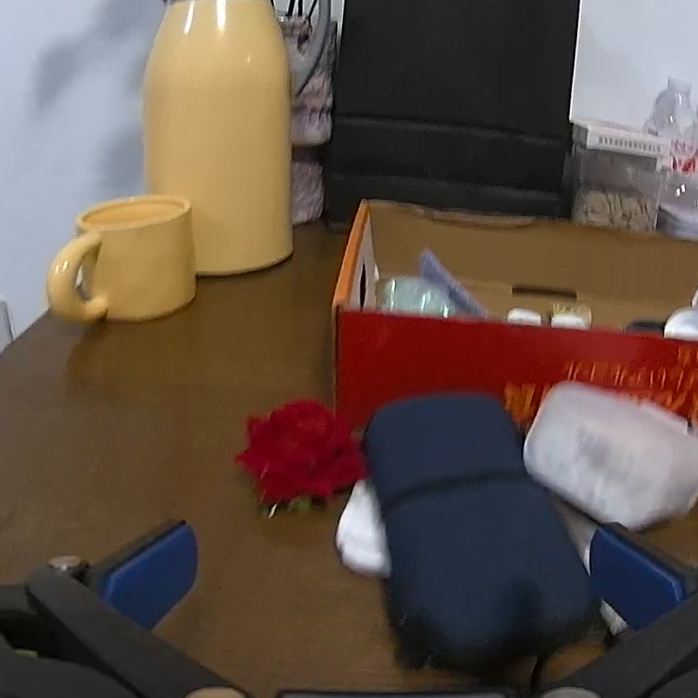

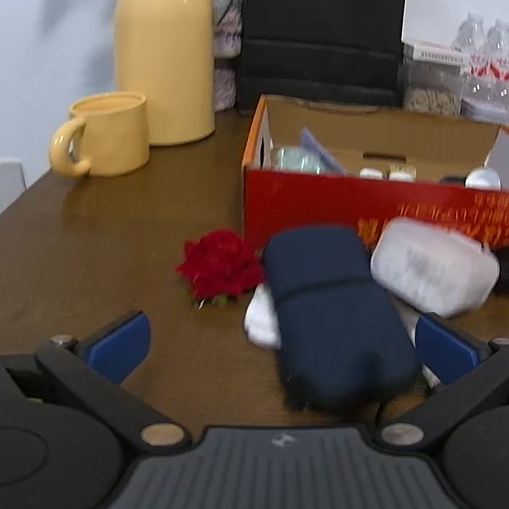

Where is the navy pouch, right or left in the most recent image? right
